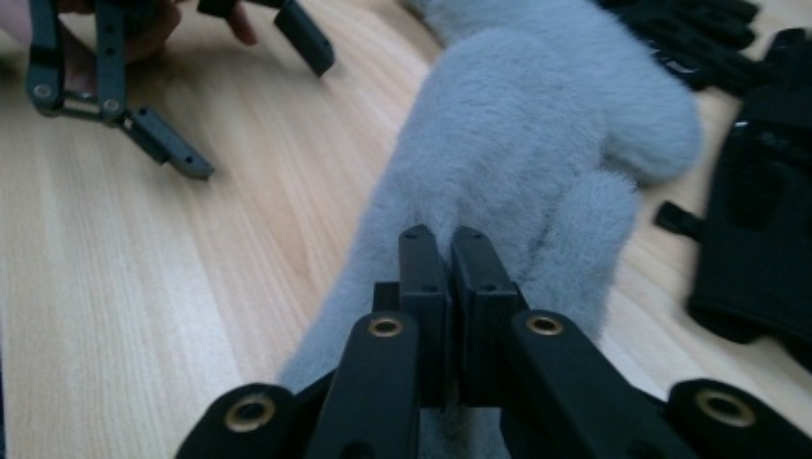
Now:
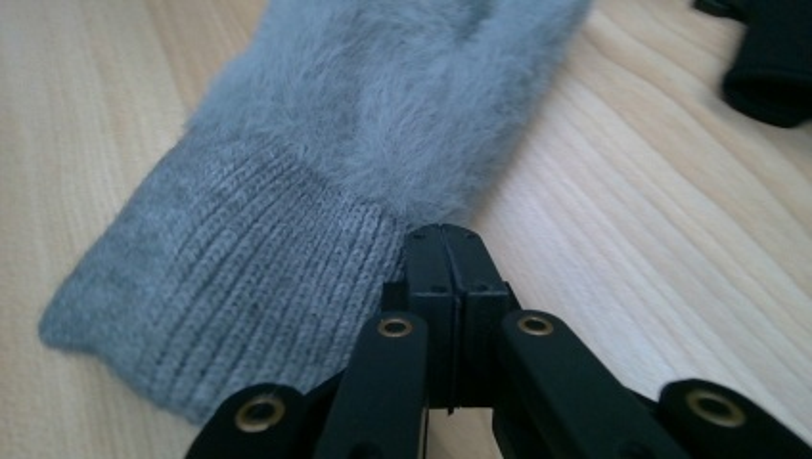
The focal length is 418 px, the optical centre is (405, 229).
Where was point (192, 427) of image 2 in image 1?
out of view
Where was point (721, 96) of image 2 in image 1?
[687, 312]
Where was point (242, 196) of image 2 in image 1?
hidden
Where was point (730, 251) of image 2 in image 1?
out of view
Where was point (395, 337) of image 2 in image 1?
on the gripper
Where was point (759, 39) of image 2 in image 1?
[711, 270]
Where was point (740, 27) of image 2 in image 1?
[694, 245]
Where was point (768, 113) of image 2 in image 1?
[727, 332]
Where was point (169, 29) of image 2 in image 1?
[203, 236]
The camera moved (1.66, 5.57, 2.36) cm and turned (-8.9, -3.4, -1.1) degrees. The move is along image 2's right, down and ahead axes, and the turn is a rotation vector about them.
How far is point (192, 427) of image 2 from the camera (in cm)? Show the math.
Match in image 1: out of view, so can't triangulate
Depth by eye ≈ 11.0 cm
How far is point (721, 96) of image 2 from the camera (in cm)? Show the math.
Match in image 1: (687, 312)
Lens distortion: small
Corrected for the turn = (687, 312) rotated by (8.9, 3.4, 1.1) degrees = (717, 254)
Disparity in y = 254 - 96 = 158 px
Pixels from centre = 254 - 229 = 25 px
Depth = (focal length * move down - pixels from centre * move ahead) / disparity = (418 * 5.57 - 25 * 2.36) / 158 = (2328.26 - 59) / 158 = 2269.26 / 158 = 14.4 cm
